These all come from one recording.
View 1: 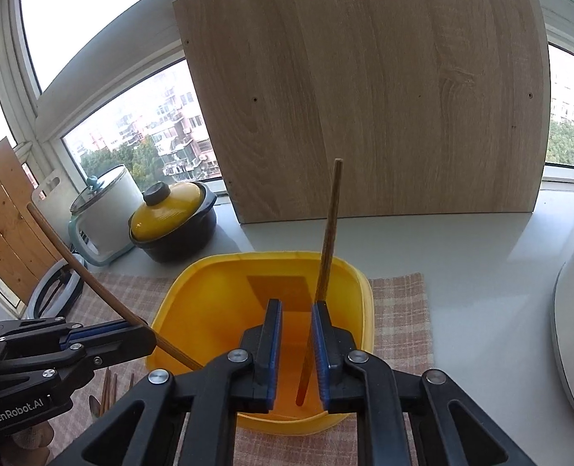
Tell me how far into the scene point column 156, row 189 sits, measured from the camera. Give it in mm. 386
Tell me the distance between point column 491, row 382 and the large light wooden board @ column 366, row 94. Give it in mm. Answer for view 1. 371
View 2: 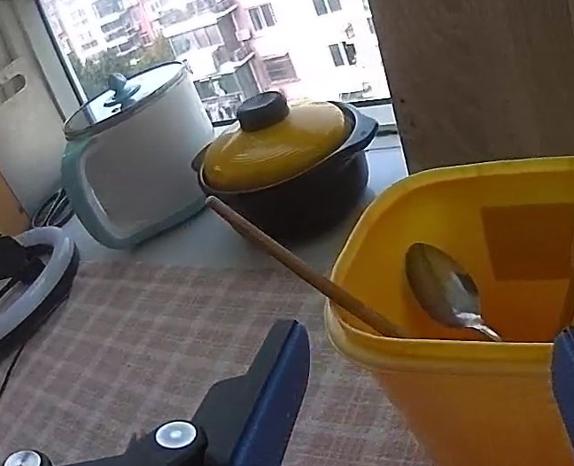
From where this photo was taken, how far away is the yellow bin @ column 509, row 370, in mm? 163
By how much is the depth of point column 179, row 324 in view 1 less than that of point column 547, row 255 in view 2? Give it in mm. 79
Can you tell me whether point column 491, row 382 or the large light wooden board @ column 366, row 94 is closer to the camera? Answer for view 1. point column 491, row 382
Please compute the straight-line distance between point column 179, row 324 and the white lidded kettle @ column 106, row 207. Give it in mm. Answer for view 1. 398
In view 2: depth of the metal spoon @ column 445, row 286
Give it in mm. 267
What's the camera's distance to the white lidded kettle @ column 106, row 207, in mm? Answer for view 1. 430
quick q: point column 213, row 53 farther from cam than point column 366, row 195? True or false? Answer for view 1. false
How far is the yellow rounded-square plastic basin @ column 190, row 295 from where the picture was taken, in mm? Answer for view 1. 193
